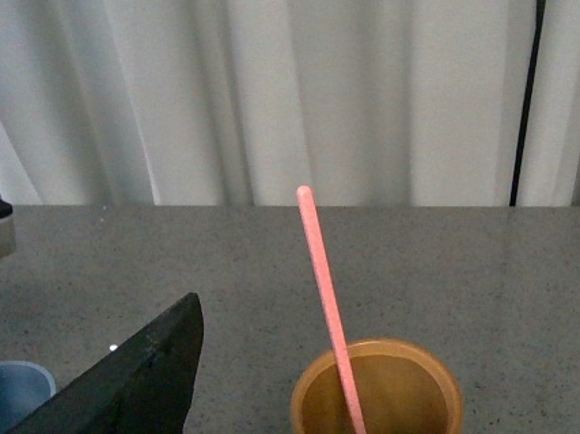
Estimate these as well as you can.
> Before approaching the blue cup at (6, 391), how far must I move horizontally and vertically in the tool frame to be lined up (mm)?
Shift 215 millimetres to the left and 183 millimetres down.
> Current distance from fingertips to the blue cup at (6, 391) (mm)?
Around 311 millimetres to the blue cup at (6, 391).
